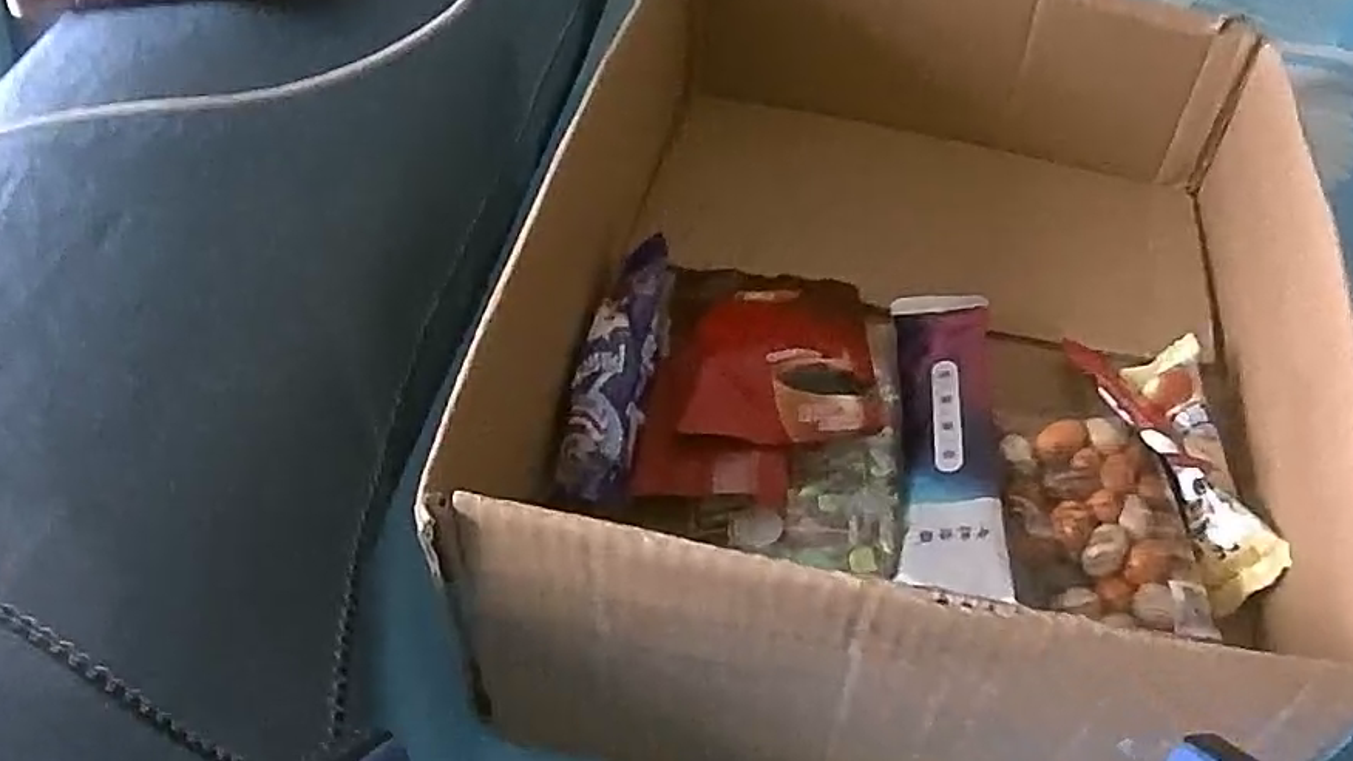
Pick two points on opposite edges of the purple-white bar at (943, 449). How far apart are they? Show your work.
Actual span ≈ 3.4 cm
Opposite edges: (904, 450), (998, 448)
Span in the image = √((998 - 904)² + (450 - 448)²) = 94 px
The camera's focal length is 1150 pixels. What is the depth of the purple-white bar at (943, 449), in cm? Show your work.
Depth = focal length × actual span / span in the image = 1150 × 3.4 / 94 = 41.6 cm
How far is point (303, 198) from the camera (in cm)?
35.1
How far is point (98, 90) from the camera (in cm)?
33.6
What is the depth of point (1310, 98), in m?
0.668
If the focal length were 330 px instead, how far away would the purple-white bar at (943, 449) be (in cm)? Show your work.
Depth = focal length × actual span / span in the image = 330 × 3.4 / 94 = 11.9 cm
